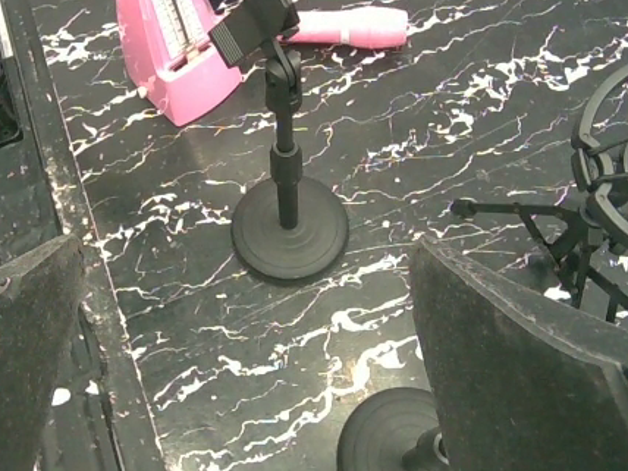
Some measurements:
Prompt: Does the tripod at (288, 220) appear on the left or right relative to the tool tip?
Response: right

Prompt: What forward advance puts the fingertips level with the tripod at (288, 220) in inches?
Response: 8.7

